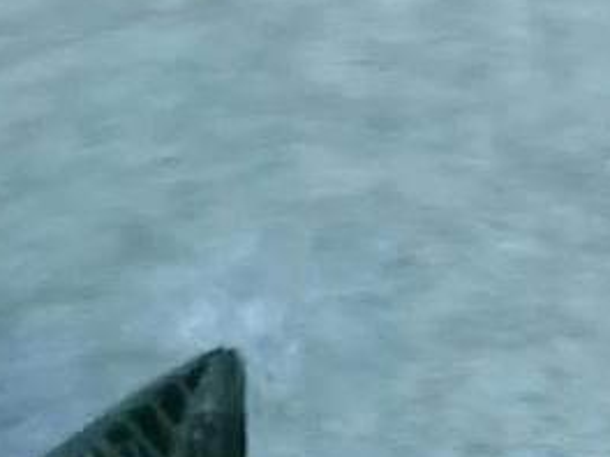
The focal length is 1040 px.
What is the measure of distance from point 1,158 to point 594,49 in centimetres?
11.2

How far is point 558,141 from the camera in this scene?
192 millimetres

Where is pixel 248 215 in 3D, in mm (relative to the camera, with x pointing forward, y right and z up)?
(186, -10, 2)

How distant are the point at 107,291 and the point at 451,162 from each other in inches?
2.59

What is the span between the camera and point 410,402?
0.595ft

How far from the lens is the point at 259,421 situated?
0.179m

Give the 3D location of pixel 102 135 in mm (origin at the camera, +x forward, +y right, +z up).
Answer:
(187, -36, 17)

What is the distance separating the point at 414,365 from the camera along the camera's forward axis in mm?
183

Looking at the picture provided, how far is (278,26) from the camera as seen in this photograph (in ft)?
0.634

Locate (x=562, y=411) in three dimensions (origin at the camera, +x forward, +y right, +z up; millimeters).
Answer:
(183, 45, -32)

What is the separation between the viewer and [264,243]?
18.5cm

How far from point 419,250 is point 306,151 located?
27 mm

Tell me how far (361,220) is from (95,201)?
4.7 cm

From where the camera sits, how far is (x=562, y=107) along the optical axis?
0.636 feet

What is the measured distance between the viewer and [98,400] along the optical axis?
178 millimetres

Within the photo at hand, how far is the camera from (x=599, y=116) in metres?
0.194

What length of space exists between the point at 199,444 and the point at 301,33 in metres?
0.101

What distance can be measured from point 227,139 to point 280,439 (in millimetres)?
54
